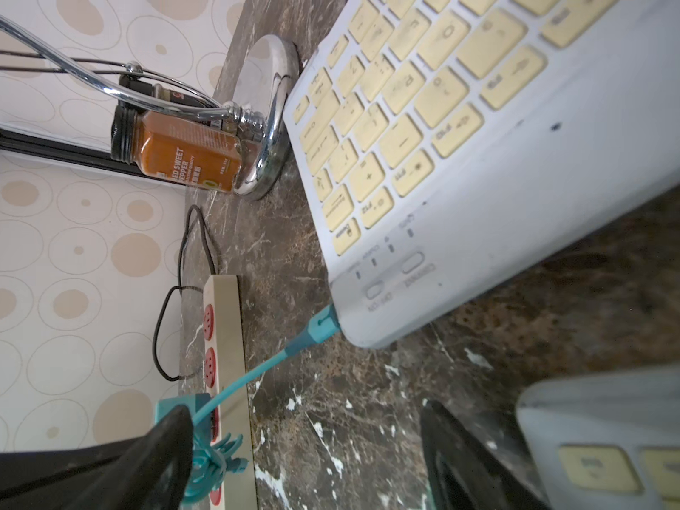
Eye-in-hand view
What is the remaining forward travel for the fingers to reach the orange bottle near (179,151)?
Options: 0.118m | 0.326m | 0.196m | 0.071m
0.196m

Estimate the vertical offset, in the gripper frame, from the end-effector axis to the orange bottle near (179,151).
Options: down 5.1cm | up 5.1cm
up 5.1cm

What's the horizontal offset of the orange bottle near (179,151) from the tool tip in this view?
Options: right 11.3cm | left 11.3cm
left 11.3cm

